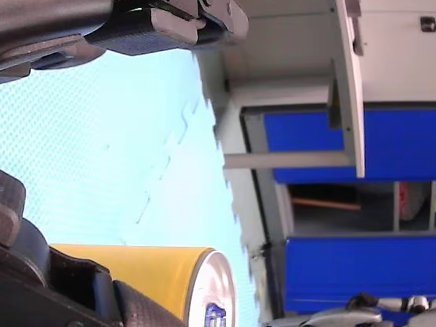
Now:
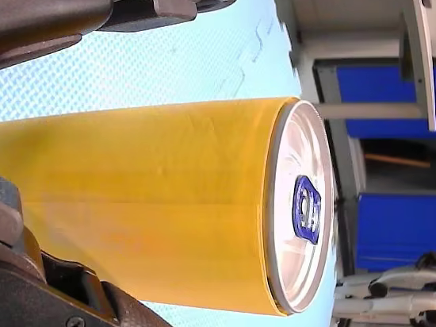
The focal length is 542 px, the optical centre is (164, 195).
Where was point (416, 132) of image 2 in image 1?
[345, 178]
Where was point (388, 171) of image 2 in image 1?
[317, 215]
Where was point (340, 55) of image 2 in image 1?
[268, 103]
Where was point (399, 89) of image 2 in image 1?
[327, 134]
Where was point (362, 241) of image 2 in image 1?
[291, 285]
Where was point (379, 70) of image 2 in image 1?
[307, 116]
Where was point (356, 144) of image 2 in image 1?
[283, 189]
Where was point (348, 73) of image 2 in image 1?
[276, 120]
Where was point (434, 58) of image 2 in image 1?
[365, 102]
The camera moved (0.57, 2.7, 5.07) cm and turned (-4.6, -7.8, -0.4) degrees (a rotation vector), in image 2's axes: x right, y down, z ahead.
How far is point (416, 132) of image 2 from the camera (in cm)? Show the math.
Match in image 1: (345, 178)
Lens distortion: too large to triangulate
Estimated depth ≈ 259.1 cm
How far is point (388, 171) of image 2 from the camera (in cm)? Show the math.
Match in image 1: (317, 215)
Lens distortion: too large to triangulate
Estimated depth ≈ 314.2 cm
